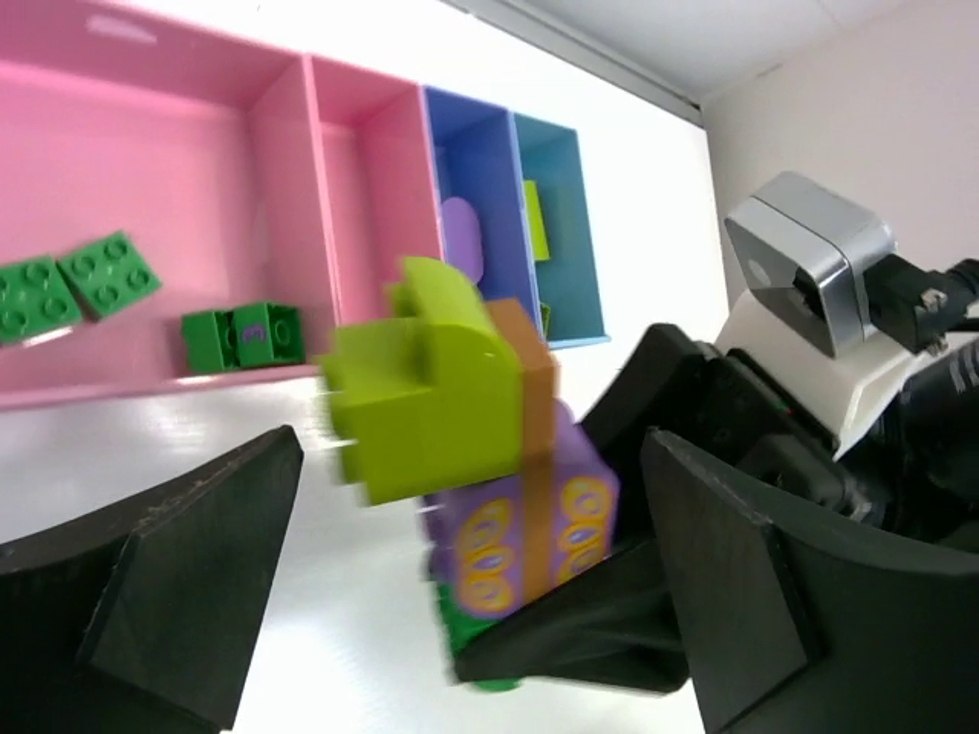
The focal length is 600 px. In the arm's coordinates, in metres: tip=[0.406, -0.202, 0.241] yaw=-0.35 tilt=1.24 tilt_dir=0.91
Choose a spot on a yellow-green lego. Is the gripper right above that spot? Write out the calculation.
Yellow-green lego: pixel (426, 381)
Where the gripper would land: (468, 442)
Offset right in the picture: about -0.022 m
Offset up in the picture: about 0.010 m
Picture right, in the arm's axes = (cos(yaw), sin(yaw)) = (cos(-0.35), sin(-0.35)) = (0.939, -0.343)
Picture up, in the arm's axes = (-sin(yaw), cos(yaw)) = (0.343, 0.939)
Move = offset right * picture right + offset up * picture up = -0.022 * (0.939, -0.343) + 0.010 * (0.343, 0.939) = (-0.017, 0.017) m
New position = tip + move = (0.406, -0.202) + (-0.017, 0.017) = (0.389, -0.185) m
Length of the move = sqrt((-0.017)^2 + 0.017^2) = 0.024 m
Lined up (within 0.02 m)? 0.024 >= 0.02, so no
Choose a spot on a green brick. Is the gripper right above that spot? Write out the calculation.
Green brick: pixel (39, 305)
Where the gripper would land: (468, 442)
Offset right in the picture: about -0.076 m
Offset up in the picture: about 0.074 m
Picture right, in the arm's axes = (cos(yaw), sin(yaw)) = (cos(-0.35), sin(-0.35)) = (0.939, -0.343)
Picture up, in the arm's axes = (-sin(yaw), cos(yaw)) = (0.343, 0.939)
Move = offset right * picture right + offset up * picture up = -0.076 * (0.939, -0.343) + 0.074 * (0.343, 0.939) = (-0.046, 0.096) m
New position = tip + move = (0.406, -0.202) + (-0.046, 0.096) = (0.360, -0.106) m
Length of the move = sqrt((-0.046)^2 + 0.096^2) = 0.106 m
Lined up (within 0.02 m)? 0.106 >= 0.02, so no
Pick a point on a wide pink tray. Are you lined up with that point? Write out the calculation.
Wide pink tray: pixel (263, 172)
Where the gripper would land: (468, 442)
Offset right in the picture: about 0.015 m (measured parallel to the ground, though from here the point appears left of the landing spot)
Offset up in the picture: about 0.178 m
Picture right, in the arm's axes = (cos(yaw), sin(yaw)) = (cos(-0.35), sin(-0.35)) = (0.939, -0.343)
Picture up, in the arm's axes = (-sin(yaw), cos(yaw)) = (0.343, 0.939)
Move = offset right * picture right + offset up * picture up = 0.015 * (0.939, -0.343) + 0.178 * (0.343, 0.939) = (0.075, 0.162) m
New position = tip + move = (0.406, -0.202) + (0.075, 0.162) = (0.481, -0.040) m
Length of the move = sqrt(0.075^2 + 0.162^2) = 0.179 m
Lined up (within 0.02 m)? 0.179 >= 0.02, so no
